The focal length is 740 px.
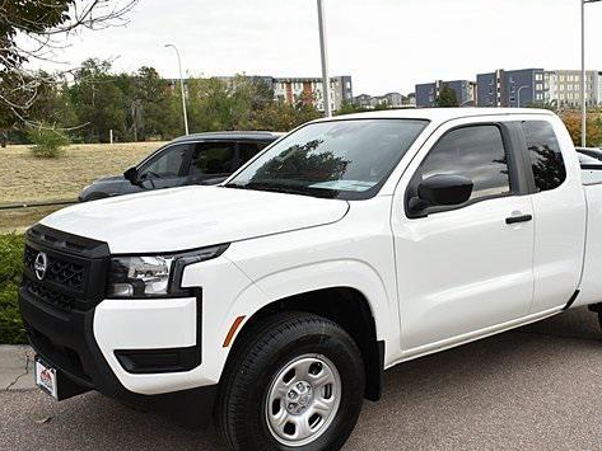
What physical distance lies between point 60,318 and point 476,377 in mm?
2864

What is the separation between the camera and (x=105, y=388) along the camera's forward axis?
3.34 metres

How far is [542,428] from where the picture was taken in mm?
4119

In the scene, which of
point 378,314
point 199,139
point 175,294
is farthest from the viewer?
point 199,139

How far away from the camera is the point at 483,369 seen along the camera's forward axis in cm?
521

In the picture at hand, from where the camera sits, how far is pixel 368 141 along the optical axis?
4443 mm

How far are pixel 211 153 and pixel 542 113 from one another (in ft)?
22.3

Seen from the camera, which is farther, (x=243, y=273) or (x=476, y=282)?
(x=476, y=282)

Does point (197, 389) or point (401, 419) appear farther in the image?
point (401, 419)

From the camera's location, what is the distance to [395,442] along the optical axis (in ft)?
13.2

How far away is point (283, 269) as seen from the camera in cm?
349

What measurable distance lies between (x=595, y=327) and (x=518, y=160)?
234cm

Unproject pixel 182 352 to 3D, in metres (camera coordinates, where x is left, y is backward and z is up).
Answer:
(0.52, -3.24, -0.56)

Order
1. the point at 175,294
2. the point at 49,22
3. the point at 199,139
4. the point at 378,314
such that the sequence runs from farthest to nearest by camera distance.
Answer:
1. the point at 199,139
2. the point at 49,22
3. the point at 378,314
4. the point at 175,294

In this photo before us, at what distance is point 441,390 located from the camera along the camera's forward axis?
4803mm

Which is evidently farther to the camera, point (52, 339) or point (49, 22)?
point (49, 22)

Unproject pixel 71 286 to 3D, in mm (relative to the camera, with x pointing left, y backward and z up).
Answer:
(1063, -3488, -285)

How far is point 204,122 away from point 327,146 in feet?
252

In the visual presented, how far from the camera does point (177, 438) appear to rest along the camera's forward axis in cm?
417

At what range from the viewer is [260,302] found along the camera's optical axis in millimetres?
3410

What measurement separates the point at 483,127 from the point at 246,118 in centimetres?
7564

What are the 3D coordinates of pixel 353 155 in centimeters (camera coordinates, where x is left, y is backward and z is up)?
(-31, -437, 41)

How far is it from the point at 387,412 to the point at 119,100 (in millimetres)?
80218
